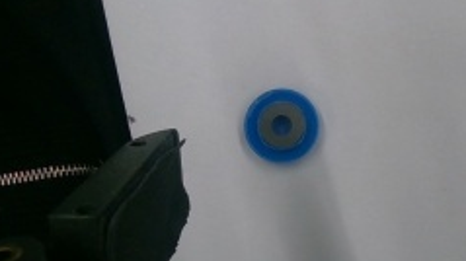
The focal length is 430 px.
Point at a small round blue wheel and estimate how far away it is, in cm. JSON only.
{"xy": [281, 117], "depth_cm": 16.8}
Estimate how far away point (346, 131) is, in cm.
17.3
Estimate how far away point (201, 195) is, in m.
0.17
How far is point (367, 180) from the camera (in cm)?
17.1
